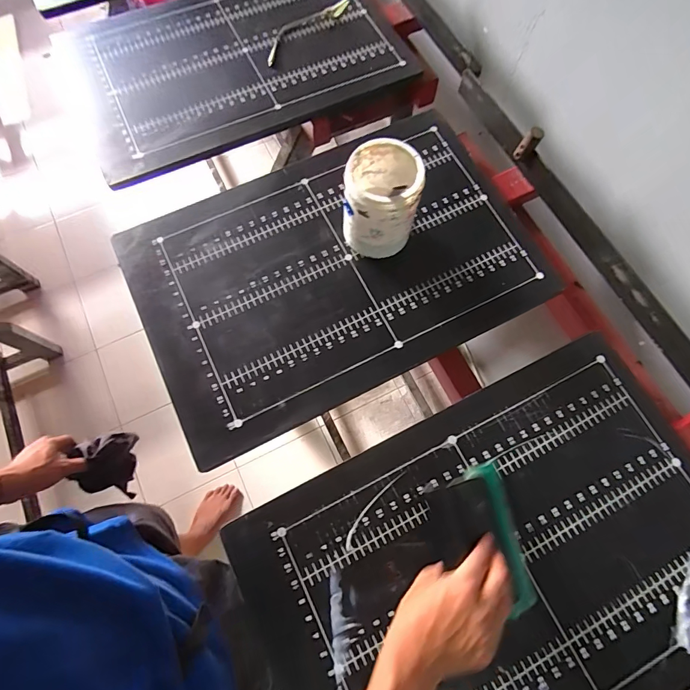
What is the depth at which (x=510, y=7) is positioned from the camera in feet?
2.388

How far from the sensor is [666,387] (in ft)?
2.237

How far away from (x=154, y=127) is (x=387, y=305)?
539 mm

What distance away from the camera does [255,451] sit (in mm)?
1408

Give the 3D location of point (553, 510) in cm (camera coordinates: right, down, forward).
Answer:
(26.9, 21.3, 51.3)

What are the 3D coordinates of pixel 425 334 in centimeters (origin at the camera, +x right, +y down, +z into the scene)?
(11.9, -1.5, 58.5)

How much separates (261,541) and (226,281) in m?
0.367

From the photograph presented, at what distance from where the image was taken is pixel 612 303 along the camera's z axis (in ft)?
2.489

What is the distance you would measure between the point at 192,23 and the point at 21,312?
1.427 meters

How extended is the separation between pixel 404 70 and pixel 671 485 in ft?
2.627

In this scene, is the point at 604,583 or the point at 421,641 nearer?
the point at 421,641

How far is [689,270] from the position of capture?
0.659m

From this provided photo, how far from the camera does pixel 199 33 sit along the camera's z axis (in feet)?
2.717

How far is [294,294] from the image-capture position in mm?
606

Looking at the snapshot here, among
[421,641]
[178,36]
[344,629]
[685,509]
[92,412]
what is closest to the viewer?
[421,641]

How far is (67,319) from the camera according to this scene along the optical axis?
167.9 cm

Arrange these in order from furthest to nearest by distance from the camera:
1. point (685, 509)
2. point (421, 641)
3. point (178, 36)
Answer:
point (178, 36) → point (685, 509) → point (421, 641)

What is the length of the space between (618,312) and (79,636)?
89.8 cm

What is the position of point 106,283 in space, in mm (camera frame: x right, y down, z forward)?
(-1016, -260, 1697)

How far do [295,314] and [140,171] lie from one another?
403 millimetres

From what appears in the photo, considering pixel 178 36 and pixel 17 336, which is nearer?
pixel 178 36

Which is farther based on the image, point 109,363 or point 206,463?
point 109,363

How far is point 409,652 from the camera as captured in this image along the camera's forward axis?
365mm
